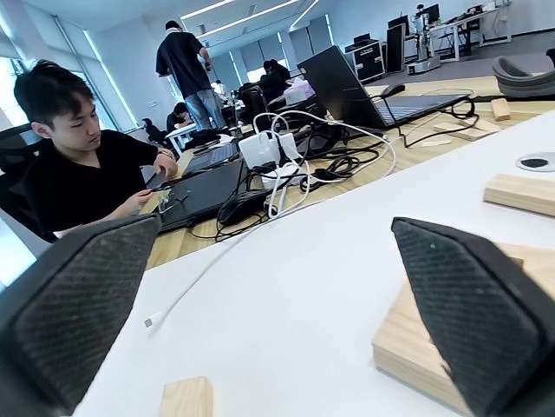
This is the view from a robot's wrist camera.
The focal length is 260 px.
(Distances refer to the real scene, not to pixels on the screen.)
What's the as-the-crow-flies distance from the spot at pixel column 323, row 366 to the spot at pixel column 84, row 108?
~98.2 cm

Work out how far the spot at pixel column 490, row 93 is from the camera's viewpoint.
~66.4 cm

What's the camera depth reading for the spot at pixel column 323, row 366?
~20.9 cm

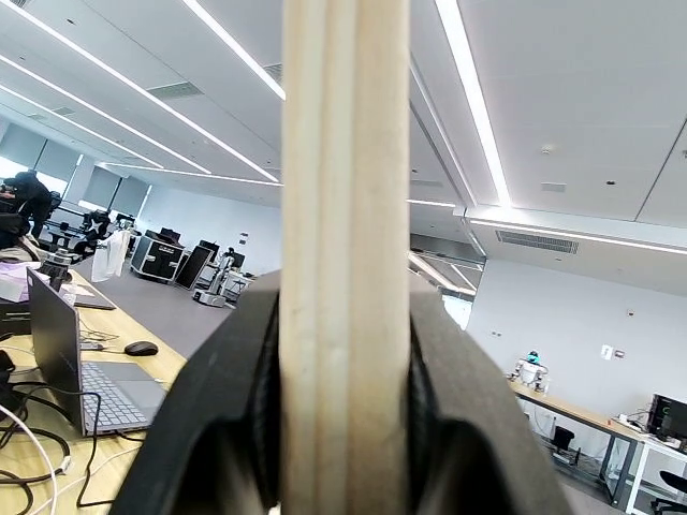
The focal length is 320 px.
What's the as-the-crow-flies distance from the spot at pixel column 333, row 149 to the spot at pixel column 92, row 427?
~78.8 cm

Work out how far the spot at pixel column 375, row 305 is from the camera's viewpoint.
~6.4 cm

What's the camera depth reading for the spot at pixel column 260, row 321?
~7.0 cm

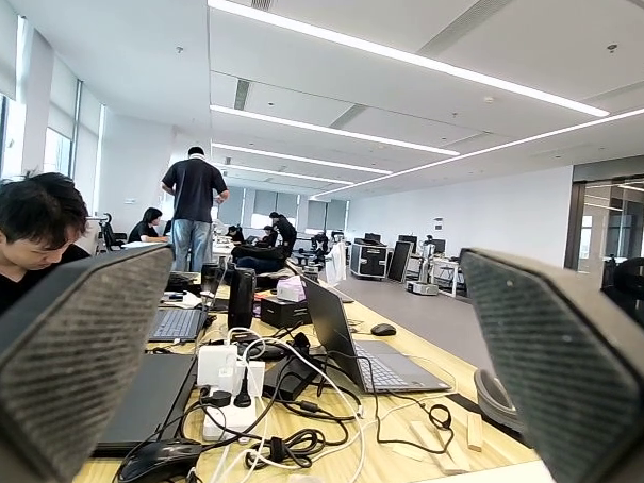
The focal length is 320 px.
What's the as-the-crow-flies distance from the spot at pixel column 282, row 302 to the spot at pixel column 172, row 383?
~59.2 cm

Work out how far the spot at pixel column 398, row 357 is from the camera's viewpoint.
~97.2 cm

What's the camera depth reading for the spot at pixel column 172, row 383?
~66.5 cm

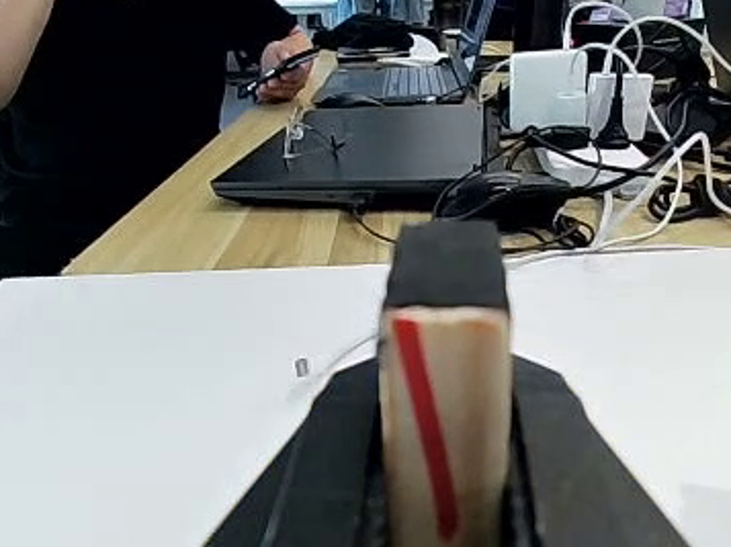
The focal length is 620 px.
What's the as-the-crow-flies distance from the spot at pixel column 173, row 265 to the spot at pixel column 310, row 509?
~43.9 cm

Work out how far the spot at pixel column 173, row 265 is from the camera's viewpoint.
~47.9 cm

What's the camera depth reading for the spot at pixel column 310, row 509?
~6.2 cm

